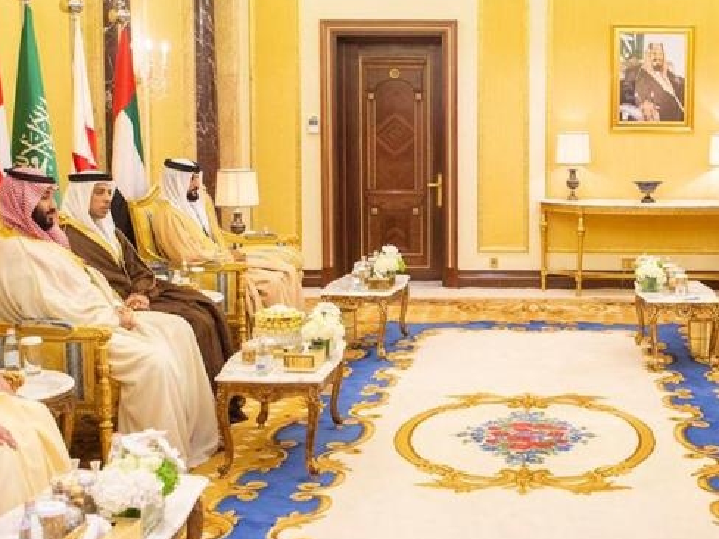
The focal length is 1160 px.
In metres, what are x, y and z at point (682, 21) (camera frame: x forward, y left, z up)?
(12.45, -3.50, 2.69)

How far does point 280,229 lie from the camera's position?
13119mm

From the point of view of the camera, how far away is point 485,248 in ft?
42.8

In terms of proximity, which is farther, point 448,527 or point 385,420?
point 385,420

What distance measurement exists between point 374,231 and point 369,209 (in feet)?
0.86

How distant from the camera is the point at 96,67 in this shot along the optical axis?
9.22m

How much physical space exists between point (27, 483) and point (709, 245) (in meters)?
9.65

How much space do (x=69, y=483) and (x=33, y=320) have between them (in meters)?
2.70

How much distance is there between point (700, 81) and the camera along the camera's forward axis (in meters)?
12.5

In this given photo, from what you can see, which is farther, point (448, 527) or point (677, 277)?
point (677, 277)

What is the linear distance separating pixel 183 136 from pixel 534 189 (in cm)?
389

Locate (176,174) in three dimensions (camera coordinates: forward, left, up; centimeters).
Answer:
(971, 150, 78)

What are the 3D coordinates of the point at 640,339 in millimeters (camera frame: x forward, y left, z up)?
(9469, -2315, -577)

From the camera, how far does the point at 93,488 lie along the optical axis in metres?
3.70

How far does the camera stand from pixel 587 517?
5393 millimetres

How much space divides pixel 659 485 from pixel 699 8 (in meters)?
7.94

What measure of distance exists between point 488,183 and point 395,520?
792cm

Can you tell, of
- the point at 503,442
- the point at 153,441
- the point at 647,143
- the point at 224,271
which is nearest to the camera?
the point at 153,441

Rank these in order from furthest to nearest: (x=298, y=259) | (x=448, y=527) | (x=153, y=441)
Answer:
(x=298, y=259), (x=448, y=527), (x=153, y=441)

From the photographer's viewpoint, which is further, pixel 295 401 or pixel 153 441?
pixel 295 401

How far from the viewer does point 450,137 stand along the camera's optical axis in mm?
12813

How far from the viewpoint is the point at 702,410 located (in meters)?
7.32

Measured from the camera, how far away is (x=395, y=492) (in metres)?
5.83
